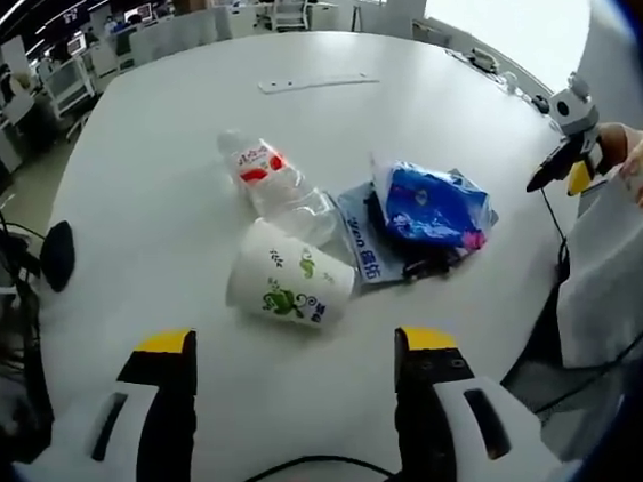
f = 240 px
Q: A list sorted from nearest to farthest from the camera puts the blue plastic packet at (429, 206) before the white power strip. Is that order wrong or correct?
A: correct
Q: By the rule that equal-sized things look smaller with distance, which of two equal-sized objects at these positions would seem smallest, the white power strip or the paper cup?
A: the white power strip
Q: Viewing this photo the right way up, on which side of the white power strip does the blue plastic packet at (429, 206) appear: right or left?
A: right
Q: Which would be the incorrect pick if the instruction was 'take the one on the right in this view', the paper cup or the blue plastic packet at (429, 206)?
A: the paper cup
